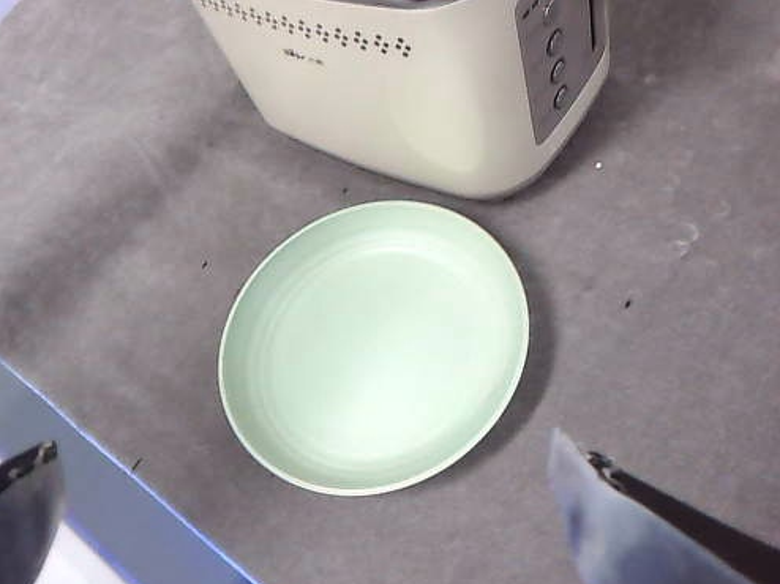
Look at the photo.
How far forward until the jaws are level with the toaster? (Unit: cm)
27.0
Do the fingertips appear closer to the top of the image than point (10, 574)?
yes
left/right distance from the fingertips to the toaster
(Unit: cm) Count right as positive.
5.9
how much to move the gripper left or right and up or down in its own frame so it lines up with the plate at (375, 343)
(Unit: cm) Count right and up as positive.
[4.0, -10.3]
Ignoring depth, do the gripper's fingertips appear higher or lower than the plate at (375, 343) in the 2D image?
lower
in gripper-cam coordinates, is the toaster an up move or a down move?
up
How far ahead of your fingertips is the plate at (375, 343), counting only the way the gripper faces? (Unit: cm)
30.4
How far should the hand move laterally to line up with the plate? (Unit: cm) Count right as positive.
4.0
